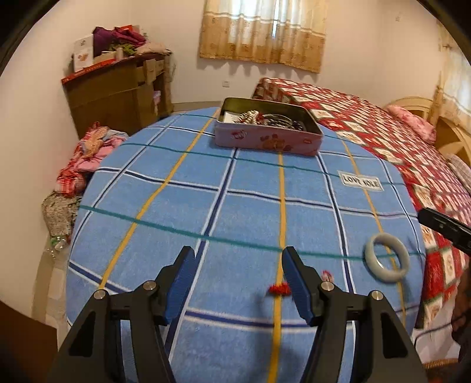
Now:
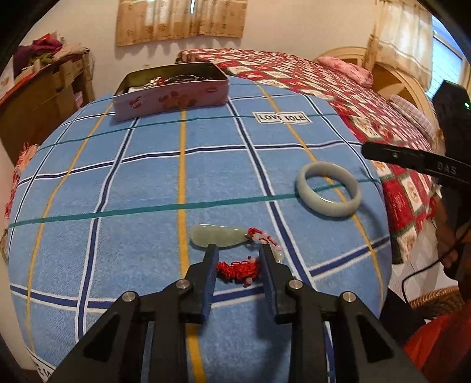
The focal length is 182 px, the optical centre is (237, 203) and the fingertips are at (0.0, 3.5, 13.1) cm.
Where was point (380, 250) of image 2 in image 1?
[409, 314]
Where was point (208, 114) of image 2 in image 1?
[302, 164]
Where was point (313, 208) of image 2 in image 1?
[373, 272]
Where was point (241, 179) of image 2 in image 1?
[327, 237]
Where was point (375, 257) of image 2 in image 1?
[404, 318]
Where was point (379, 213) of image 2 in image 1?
[417, 284]
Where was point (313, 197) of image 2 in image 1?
[374, 262]
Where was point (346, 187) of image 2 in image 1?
[398, 258]
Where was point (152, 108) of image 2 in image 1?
[252, 144]
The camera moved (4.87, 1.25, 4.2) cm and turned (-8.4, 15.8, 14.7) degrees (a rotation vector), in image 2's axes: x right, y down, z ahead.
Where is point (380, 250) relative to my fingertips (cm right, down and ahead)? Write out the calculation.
In image 1: (409, 314)
Lens distortion: too large to triangulate
Depth by eye ≈ 13.3 cm
Right of the camera ≈ 14.1 cm
Down from the camera ≈ 4.7 cm
Offset = (right, down, depth) − fingertips = (14.1, 4.7, 13.3) − (0.0, 3.5, 13.1) = (14.1, 1.2, 0.2) cm
Would the fingertips close on that exact spot? no
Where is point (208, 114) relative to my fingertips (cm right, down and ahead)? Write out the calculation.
In image 1: (302, 164)
Lens distortion: too large to triangulate
Depth by eye ≈ 25.5 cm
Right of the camera ≈ -4.5 cm
Down from the camera ≈ -13.8 cm
Offset = (right, down, depth) − fingertips = (-4.5, -13.8, 25.5) − (0.0, 3.5, 13.1) = (-4.5, -17.3, 12.4) cm
Would the fingertips close on that exact spot? no
